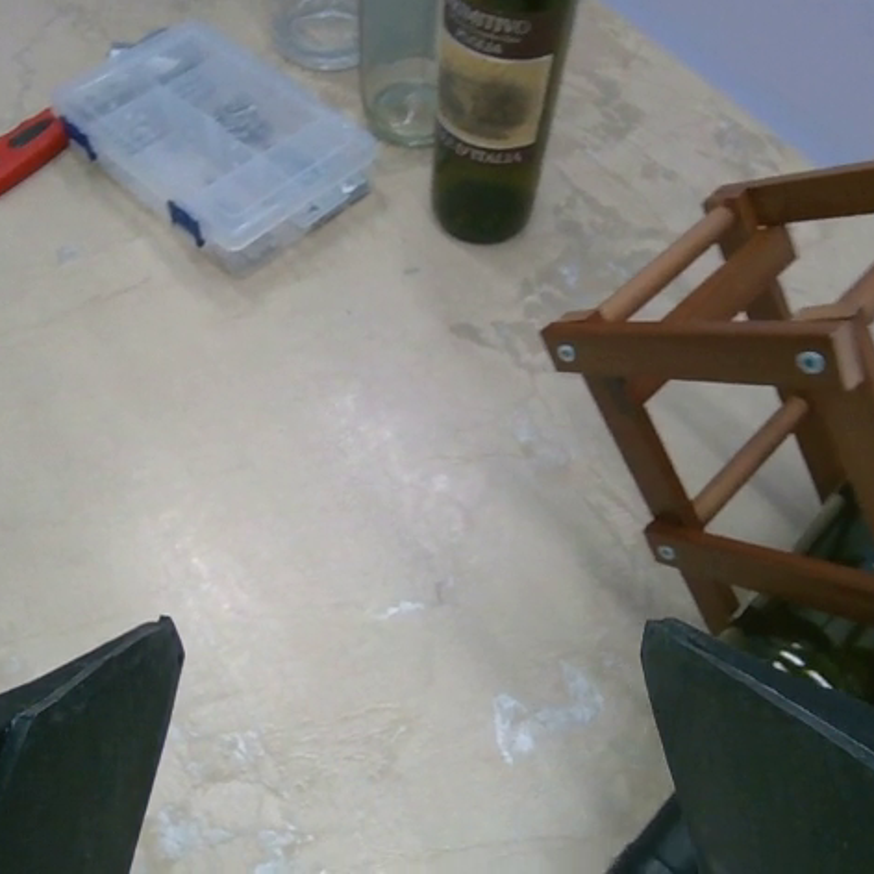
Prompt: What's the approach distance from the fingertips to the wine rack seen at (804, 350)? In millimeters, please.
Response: 107 mm

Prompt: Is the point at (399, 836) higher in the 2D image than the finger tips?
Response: No

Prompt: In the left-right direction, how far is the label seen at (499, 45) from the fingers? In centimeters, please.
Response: Right by 4.8 cm

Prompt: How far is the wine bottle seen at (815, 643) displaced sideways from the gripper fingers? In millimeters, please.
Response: Right by 159 mm

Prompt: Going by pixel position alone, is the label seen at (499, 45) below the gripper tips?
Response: No

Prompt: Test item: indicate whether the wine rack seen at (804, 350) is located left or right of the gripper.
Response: Right

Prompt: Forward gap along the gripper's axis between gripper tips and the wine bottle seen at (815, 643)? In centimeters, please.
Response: 9.5 cm

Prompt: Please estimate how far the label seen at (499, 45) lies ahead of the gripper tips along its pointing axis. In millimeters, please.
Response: 377 mm

